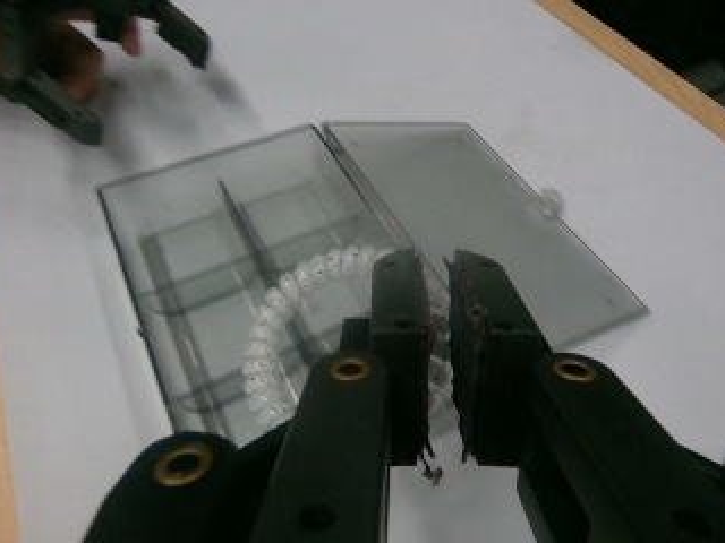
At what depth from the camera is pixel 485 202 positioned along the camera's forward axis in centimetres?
32.2

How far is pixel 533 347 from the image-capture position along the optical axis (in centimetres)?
7.6

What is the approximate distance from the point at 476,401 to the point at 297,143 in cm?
29.8

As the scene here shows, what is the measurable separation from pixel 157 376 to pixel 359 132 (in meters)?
0.217

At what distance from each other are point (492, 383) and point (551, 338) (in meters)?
0.206

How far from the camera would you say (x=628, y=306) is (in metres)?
0.279

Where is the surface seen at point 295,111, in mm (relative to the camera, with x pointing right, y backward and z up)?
(-49, -370, 119)

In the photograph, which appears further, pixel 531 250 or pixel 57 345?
pixel 531 250

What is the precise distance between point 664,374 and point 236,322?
22.9cm

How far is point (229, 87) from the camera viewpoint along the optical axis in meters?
0.384

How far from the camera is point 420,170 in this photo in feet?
1.109

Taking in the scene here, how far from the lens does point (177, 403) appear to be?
23.5cm

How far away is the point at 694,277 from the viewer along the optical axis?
29.3cm

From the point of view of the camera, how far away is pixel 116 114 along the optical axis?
0.359 m

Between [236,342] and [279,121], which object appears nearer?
[236,342]

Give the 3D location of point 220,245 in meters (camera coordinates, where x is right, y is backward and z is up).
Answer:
(-0.082, -0.291, 0.015)

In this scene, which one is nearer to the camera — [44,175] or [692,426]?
[692,426]
